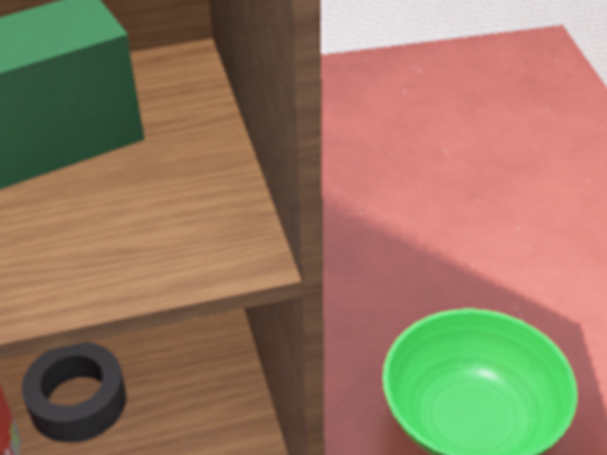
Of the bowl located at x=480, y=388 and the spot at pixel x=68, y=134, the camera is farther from the bowl located at x=480, y=388.
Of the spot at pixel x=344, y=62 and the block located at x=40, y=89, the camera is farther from the spot at pixel x=344, y=62.
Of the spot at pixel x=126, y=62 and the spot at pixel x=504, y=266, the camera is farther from the spot at pixel x=504, y=266.
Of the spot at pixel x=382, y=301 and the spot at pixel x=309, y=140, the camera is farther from the spot at pixel x=382, y=301.
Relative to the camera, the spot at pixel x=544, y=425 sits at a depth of 68 centimetres.
